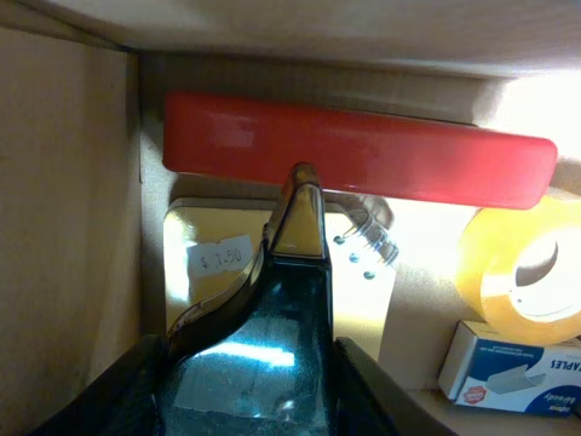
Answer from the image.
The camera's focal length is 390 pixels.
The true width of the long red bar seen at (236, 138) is 2 centimeters.
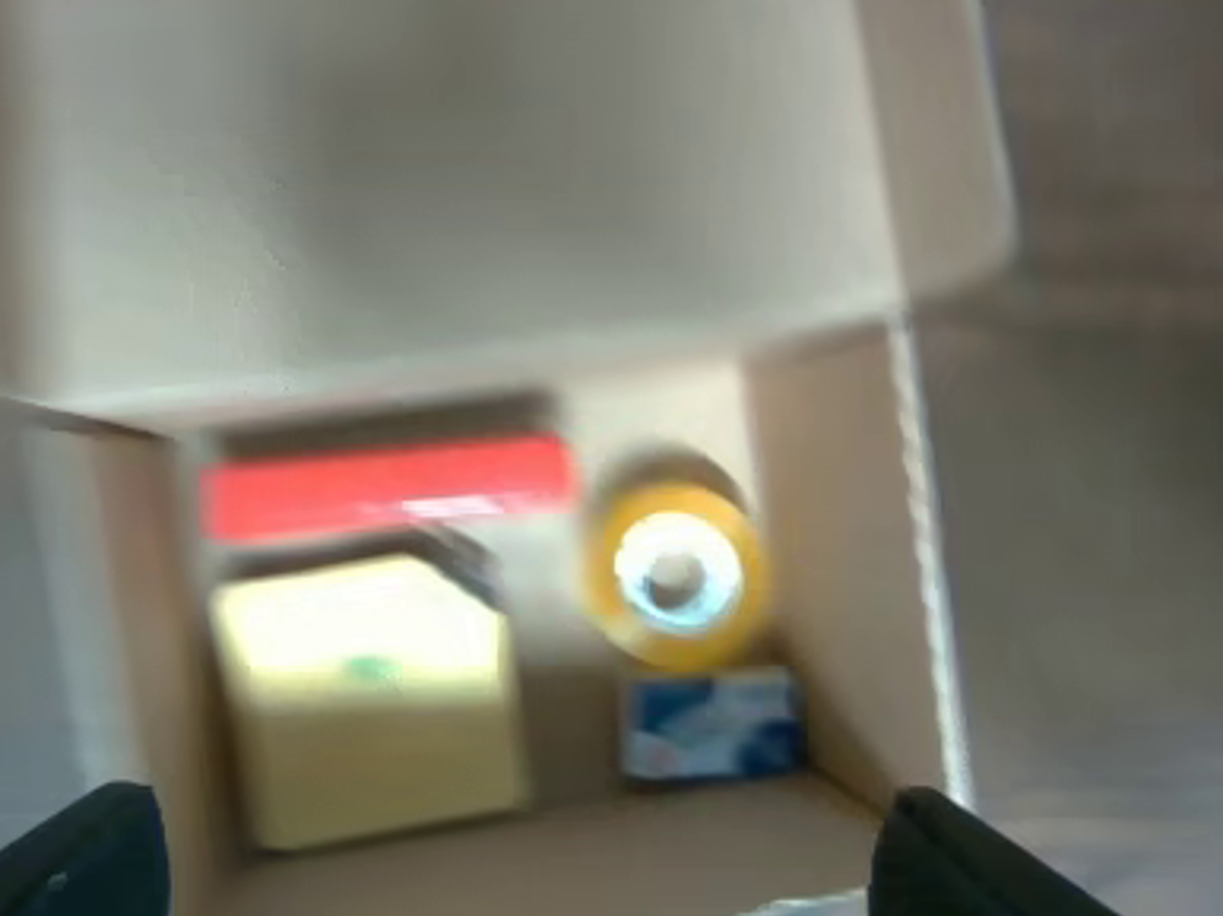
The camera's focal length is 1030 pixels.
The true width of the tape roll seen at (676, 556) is 6 centimeters.
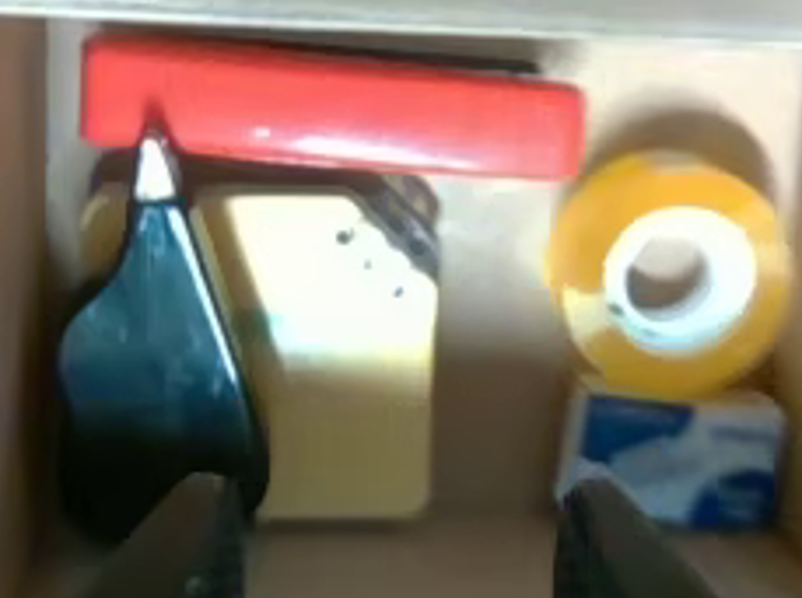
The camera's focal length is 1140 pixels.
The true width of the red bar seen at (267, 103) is 2 centimeters.
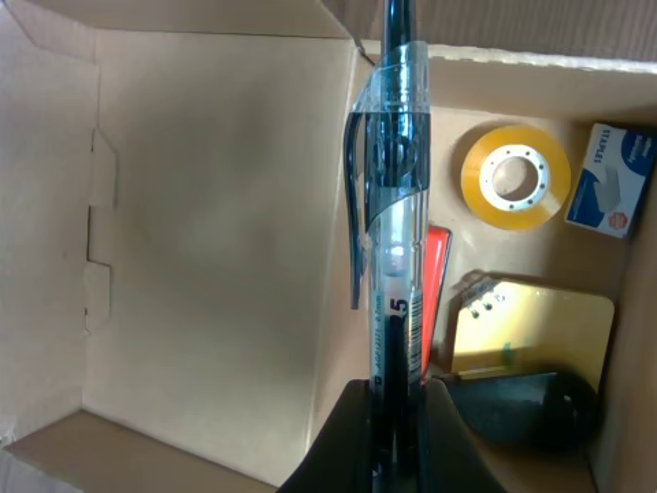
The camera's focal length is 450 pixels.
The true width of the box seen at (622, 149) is 3 centimeters.
